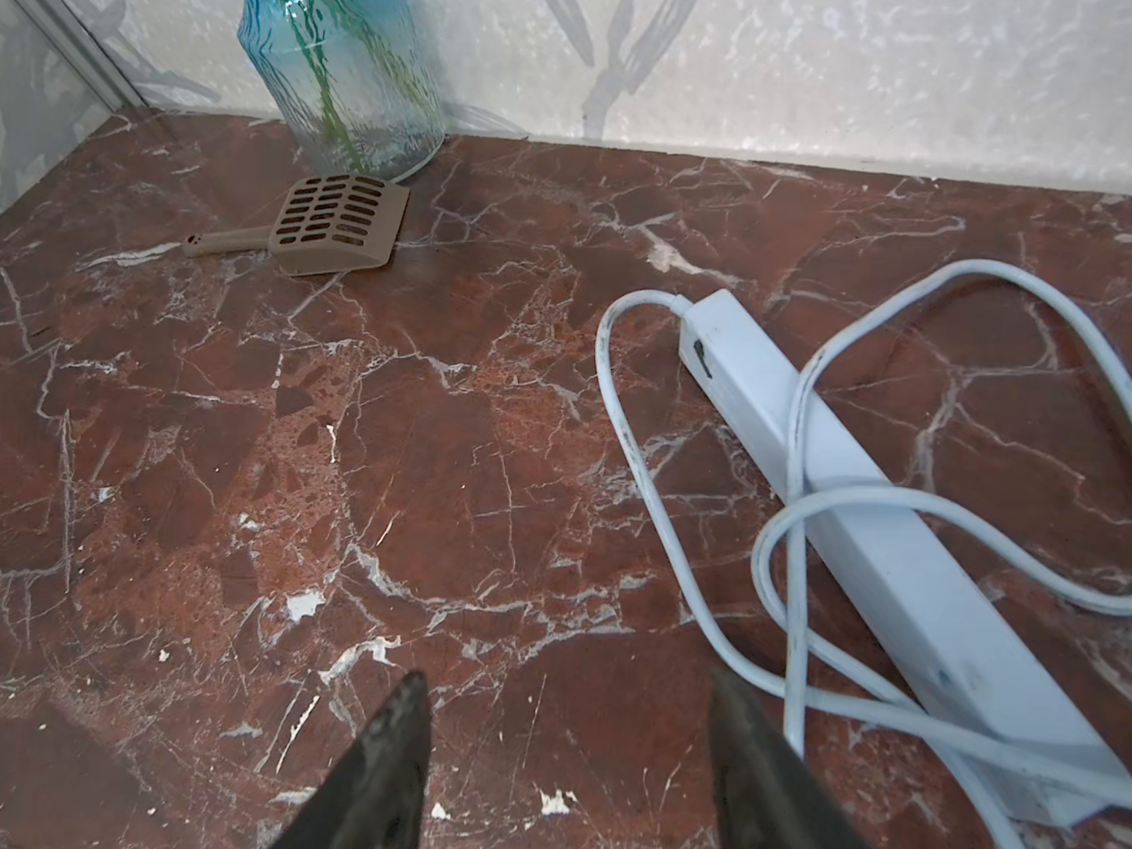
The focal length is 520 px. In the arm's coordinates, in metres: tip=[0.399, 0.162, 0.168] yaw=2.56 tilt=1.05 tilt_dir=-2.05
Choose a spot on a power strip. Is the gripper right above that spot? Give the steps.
Power strip: at (969, 668)
Spot straight below the gripper: (629, 735)
Gap right in the image: about 0.124 m
Gap up in the image: about 0.018 m
Image right, in the arm's axes = (cos(yaw), sin(yaw)) = (cos(2.56), sin(2.56)) = (-0.836, 0.549)
Image up, in the arm's axes = (-sin(yaw), cos(yaw)) = (-0.549, -0.836)
Move = gap right * image right + gap up * image up = 0.124 * (-0.836, 0.549) + 0.018 * (-0.549, -0.836) = (-0.114, 0.053) m
New position = tip + move = (0.399, 0.162) + (-0.114, 0.053) = (0.285, 0.215) m
Distance to move = sqrt((-0.114)^2 + 0.053^2) = 0.126 m
Lined up (within 0.02 m)? 0.126 >= 0.02, so no
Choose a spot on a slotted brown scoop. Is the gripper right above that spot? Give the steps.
Slotted brown scoop: at (337, 222)
Spot straight below the gripper: (629, 735)
Gap right in the image: about -0.202 m
Gap up in the image: about 0.310 m
Image right, in the arm's axes = (cos(yaw), sin(yaw)) = (cos(2.56), sin(2.56)) = (-0.836, 0.549)
Image up, in the arm's axes = (-sin(yaw), cos(yaw)) = (-0.549, -0.836)
Move = gap right * image right + gap up * image up = -0.202 * (-0.836, 0.549) + 0.310 * (-0.549, -0.836) = (-0.001, -0.370) m
New position = tip + move = (0.399, 0.162) + (-0.001, -0.370) = (0.398, -0.208) m
Distance to move = sqrt((-0.001)^2 + (-0.370)^2) = 0.370 m
Lined up (within 0.02 m)? 0.370 >= 0.02, so no
